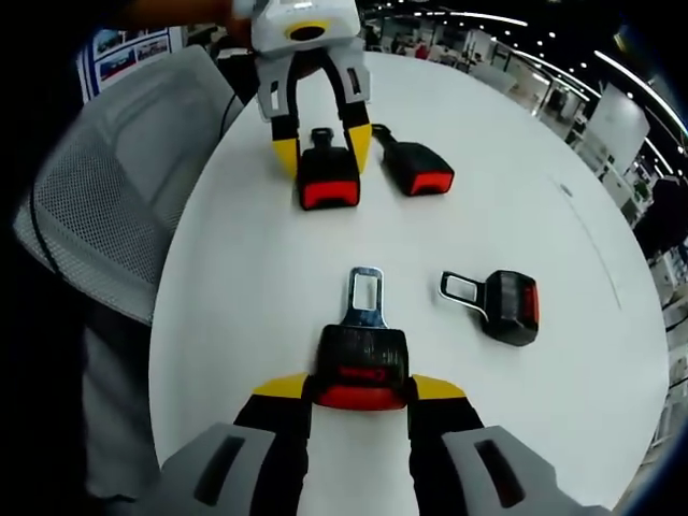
<question>Order the spot at (411, 253) and the spot at (319, 362) by distance to the camera: which is closest?</question>
<answer>The spot at (319, 362).</answer>
<question>From where the camera stands, is the spot at (380, 235) or the spot at (420, 349) closer?</question>
<answer>The spot at (420, 349).</answer>
<question>Need to know if the spot at (352, 223) is further from the camera than the spot at (438, 301). Write 1 for yes and 0 for no.</question>
<answer>1</answer>
